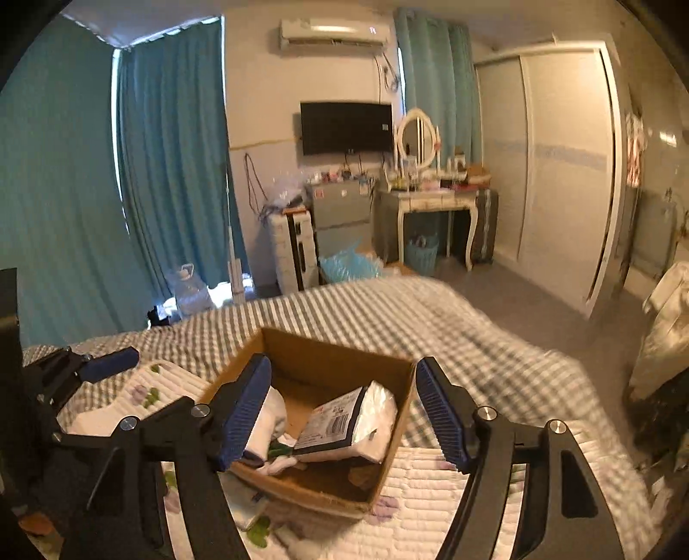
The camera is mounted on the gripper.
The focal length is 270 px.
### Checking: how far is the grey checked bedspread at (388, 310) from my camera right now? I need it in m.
Its depth is about 0.540 m.

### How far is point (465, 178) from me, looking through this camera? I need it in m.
Close to 1.864 m.

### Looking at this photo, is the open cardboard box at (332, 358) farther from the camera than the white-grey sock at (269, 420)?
yep

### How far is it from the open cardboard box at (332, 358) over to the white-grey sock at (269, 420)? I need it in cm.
Straight line: 11.6 cm.

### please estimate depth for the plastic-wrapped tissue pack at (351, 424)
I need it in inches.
Close to 9.0 in.

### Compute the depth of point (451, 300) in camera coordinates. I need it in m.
Maybe 0.573 m.

